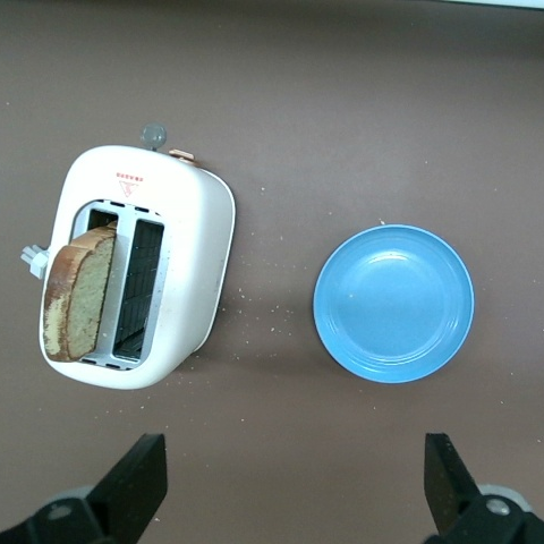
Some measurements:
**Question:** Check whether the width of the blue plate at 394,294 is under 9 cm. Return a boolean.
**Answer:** false

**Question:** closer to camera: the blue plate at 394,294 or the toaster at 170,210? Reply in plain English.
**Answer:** Of the blue plate at 394,294 and the toaster at 170,210, the shallower in depth is the toaster.

